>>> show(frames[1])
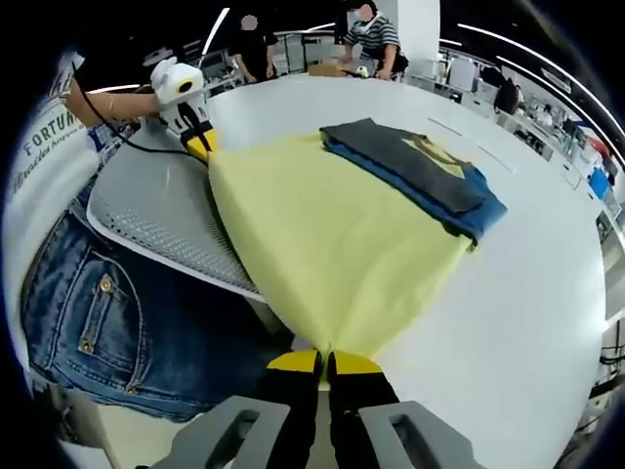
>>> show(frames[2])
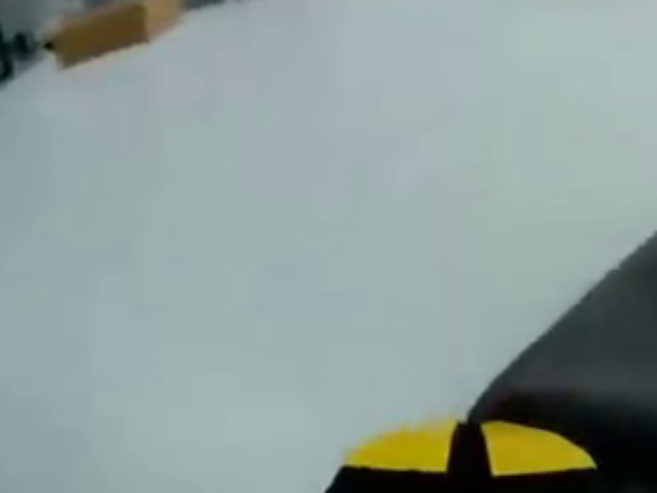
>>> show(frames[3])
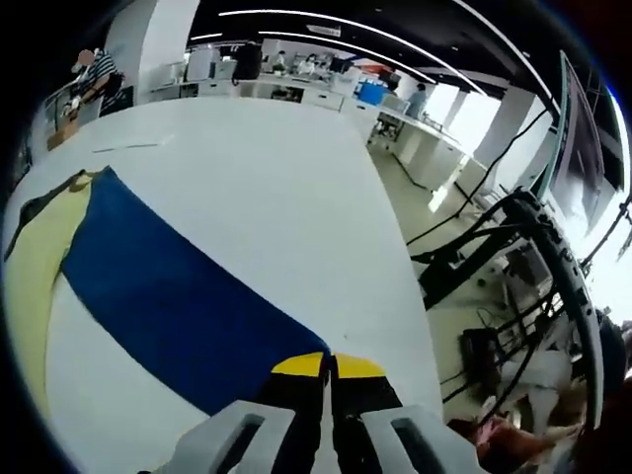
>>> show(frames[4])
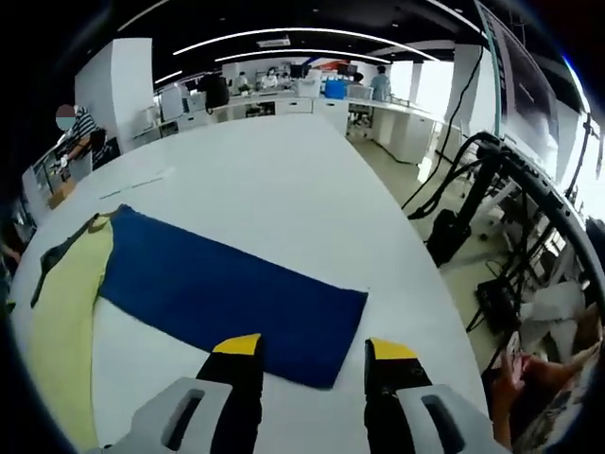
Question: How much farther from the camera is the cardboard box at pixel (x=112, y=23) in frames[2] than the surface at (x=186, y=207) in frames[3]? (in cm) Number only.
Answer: 62.8

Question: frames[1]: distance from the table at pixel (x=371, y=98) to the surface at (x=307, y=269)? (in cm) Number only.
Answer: 72.7

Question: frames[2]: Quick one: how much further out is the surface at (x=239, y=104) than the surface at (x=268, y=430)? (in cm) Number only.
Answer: 26.6

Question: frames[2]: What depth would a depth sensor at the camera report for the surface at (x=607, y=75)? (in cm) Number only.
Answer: 35.8

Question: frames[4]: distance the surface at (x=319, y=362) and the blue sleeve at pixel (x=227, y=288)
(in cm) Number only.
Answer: 9.7

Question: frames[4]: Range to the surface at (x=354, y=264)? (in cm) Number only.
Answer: 18.2

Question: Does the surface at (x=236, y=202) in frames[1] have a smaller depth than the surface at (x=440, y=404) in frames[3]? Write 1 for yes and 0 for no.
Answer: 0

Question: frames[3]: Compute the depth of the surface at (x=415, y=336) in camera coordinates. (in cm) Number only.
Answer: 15.8

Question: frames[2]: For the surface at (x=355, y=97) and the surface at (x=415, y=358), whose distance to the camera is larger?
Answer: surface at (x=355, y=97)

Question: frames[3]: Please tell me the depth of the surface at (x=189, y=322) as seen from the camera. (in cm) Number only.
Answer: 11.5

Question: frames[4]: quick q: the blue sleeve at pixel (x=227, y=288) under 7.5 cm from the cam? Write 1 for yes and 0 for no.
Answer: 0

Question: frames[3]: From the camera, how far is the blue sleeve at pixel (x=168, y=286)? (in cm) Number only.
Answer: 12.6

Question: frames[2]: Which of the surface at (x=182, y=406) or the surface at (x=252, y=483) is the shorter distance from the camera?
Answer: surface at (x=252, y=483)

